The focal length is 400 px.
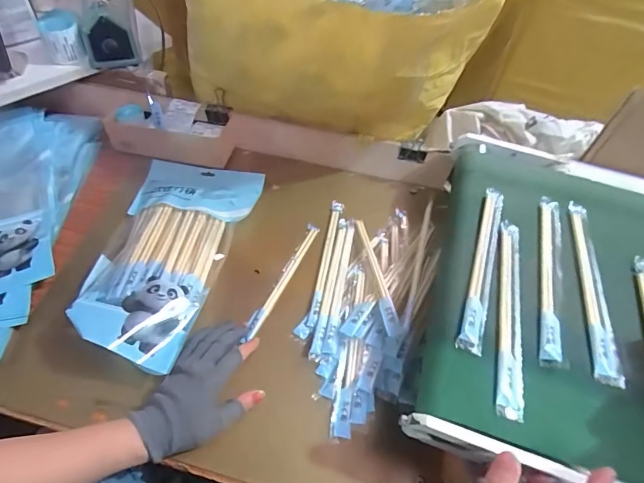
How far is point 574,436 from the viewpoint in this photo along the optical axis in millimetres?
377

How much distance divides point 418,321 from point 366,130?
311 millimetres

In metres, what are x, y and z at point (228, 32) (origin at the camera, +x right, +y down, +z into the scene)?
(-0.126, -0.281, 0.532)

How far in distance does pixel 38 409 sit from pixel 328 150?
54.0 centimetres

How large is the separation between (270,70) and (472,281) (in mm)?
375

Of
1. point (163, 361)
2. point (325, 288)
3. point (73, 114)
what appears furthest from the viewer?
point (73, 114)

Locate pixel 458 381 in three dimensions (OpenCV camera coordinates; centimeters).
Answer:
(12.7, 13.2, 39.5)

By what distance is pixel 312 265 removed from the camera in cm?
60.0

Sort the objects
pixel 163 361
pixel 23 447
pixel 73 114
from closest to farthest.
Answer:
pixel 23 447 → pixel 163 361 → pixel 73 114

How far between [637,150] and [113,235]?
73.0 cm

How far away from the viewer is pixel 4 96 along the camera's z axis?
22.84 inches

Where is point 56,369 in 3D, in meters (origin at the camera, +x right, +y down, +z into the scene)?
(-0.321, 0.155, 0.461)

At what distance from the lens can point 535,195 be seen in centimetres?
54.9

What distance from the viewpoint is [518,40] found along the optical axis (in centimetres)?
103.2

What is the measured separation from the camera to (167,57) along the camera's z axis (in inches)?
38.46

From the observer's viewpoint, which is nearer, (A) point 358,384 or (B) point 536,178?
(A) point 358,384

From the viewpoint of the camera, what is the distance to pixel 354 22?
423 millimetres

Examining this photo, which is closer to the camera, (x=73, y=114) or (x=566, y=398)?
(x=566, y=398)

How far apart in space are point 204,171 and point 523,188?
0.464 meters

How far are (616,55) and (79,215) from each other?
3.797 feet

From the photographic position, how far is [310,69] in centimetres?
51.0

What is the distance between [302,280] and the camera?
593 mm

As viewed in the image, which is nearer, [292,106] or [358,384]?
[358,384]
